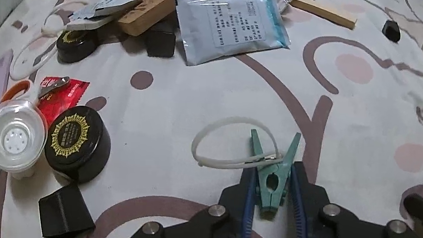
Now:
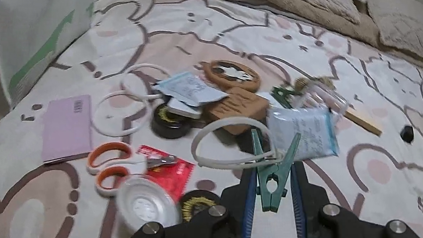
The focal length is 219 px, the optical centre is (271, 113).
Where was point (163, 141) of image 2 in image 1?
[66, 67]
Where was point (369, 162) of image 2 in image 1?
[339, 57]
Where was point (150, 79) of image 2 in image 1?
[69, 13]
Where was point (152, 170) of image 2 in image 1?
[44, 99]
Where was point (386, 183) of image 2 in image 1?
[366, 83]
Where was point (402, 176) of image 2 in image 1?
[389, 77]
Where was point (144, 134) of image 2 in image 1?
[49, 66]
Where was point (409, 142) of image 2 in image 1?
[395, 41]
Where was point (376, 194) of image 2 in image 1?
[352, 97]
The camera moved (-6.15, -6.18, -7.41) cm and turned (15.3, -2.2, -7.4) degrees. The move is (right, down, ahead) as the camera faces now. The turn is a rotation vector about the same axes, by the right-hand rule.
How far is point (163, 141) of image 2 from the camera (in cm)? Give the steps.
Match in image 1: (66, 67)
Lens distortion: too large to triangulate
Depth ~ 22.5 cm
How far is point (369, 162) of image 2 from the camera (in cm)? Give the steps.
Match in image 1: (339, 57)
Lens distortion: too large to triangulate
Depth ~ 29.1 cm
